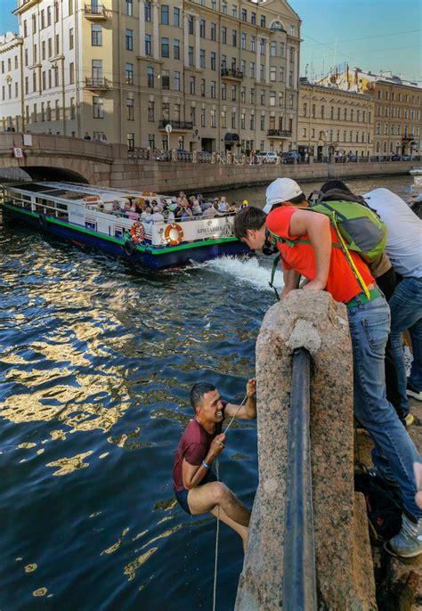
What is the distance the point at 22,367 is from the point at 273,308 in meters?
7.94

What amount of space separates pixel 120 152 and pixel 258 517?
36593 millimetres

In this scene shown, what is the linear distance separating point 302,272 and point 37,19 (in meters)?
60.2

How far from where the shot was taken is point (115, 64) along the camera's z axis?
47.1 m

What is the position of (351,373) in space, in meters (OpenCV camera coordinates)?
(0.53, 0.26, 2.26)

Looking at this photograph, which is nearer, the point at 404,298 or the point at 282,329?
the point at 282,329

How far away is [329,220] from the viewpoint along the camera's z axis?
2.97 m

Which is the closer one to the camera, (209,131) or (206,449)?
(206,449)

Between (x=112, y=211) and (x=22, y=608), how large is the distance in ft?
55.0

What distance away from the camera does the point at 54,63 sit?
51.8 meters

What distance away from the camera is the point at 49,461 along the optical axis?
654 centimetres

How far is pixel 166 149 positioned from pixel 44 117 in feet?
40.8

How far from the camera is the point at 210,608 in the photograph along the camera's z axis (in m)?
4.15

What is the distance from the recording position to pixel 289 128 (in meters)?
70.4

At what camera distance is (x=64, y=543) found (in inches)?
201

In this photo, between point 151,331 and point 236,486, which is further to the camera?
point 151,331

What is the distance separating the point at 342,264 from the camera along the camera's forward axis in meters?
2.97

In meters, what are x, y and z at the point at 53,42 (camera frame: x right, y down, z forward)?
(-13.74, -23.00, 51.97)

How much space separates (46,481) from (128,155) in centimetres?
3435

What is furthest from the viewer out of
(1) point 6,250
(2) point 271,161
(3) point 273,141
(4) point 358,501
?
(3) point 273,141

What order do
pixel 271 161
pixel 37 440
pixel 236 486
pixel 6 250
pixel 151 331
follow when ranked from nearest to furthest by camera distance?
pixel 236 486 < pixel 37 440 < pixel 151 331 < pixel 6 250 < pixel 271 161

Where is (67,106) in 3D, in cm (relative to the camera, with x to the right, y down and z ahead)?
(-1213, -1678, 5012)

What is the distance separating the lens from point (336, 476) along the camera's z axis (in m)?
2.32
